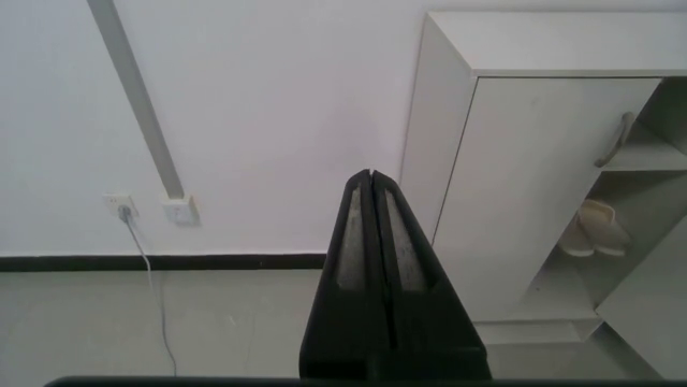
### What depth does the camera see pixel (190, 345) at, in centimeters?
96.8 centimeters.

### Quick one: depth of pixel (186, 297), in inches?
The camera is 41.8 inches from pixel (186, 297).

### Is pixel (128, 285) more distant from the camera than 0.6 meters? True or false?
True.

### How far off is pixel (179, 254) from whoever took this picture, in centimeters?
It's about 107.2 centimeters away.

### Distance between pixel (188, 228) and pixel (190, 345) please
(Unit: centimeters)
Close to 32.3 centimeters.

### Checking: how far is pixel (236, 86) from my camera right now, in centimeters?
Approximately 72.4 centimeters.

